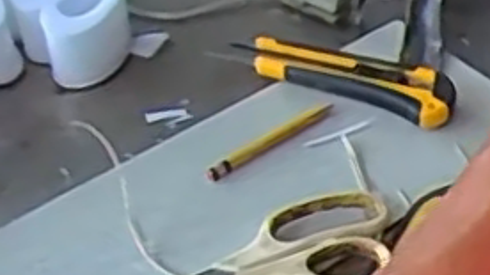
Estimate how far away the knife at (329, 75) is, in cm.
65.6
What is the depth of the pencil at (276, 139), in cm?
62.5
